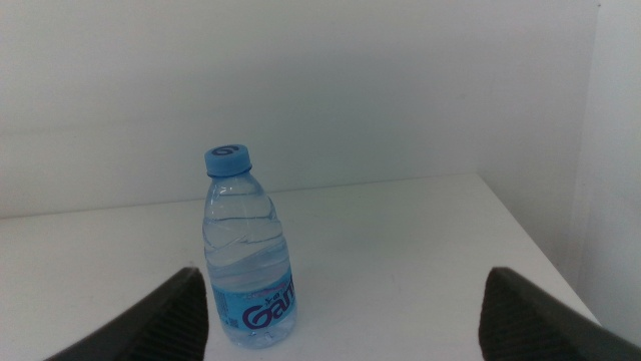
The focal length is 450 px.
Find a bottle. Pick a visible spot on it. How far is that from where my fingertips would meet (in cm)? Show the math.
Where the fingertips would meet: at (341, 305), depth: about 11.9 cm
Bottle: at (245, 244), depth: about 34.2 cm
Forward = object depth - fingertip depth = 34.2 - 11.9 = 22.3 cm
Right of the fingertips: about -5.9 cm
Down from the fingertips: about 1.4 cm
Straight-line distance = sqrt(forward^2 + right^2 + down^2) = sqrt(22.3^2 + (-5.9)^2 + 1.4^2) = 23.1 cm
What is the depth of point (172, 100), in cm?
61.2
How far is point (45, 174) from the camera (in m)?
0.656
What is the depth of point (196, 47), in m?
0.584
